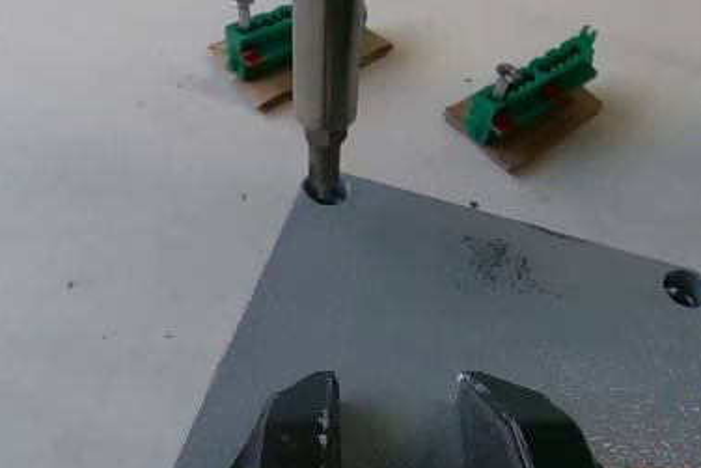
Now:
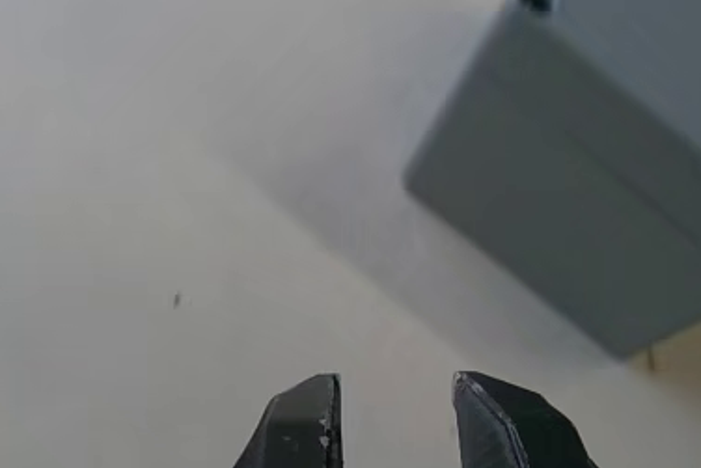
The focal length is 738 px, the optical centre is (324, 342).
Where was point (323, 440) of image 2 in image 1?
on the gripper
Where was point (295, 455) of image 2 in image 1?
on the gripper
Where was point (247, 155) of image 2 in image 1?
out of view
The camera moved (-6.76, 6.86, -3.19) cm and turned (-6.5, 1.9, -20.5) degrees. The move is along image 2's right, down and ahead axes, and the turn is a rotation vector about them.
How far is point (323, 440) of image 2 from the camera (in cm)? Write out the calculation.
Match in image 1: it moves with the camera, so can't triangulate
Depth ≈ 7.3 cm
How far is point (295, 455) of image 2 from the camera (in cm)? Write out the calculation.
Match in image 1: it moves with the camera, so can't triangulate
Depth ≈ 7.2 cm
